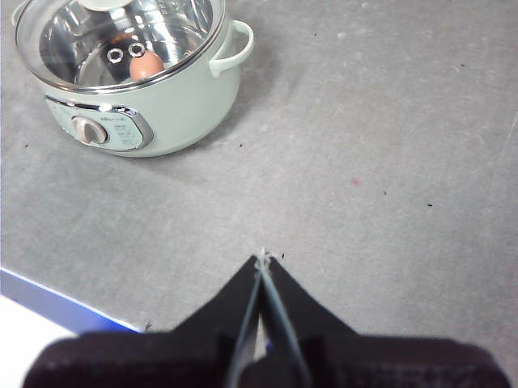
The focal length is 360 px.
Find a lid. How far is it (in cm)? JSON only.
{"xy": [82, 40], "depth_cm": 46.1}
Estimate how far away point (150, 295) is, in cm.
40.0
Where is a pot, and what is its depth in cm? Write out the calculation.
Pixel: (154, 104)
Endpoints: (37, 79), (239, 79)
Span in pixels = 239 - 37 = 202 px
Real span ≈ 21.7 cm
Depth = focal length × real span / span in pixels = 360 × 21.7 / 202 = 38.7 cm
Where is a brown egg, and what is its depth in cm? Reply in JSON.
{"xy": [146, 67], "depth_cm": 46.8}
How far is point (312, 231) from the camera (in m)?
0.425
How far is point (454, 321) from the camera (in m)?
0.371
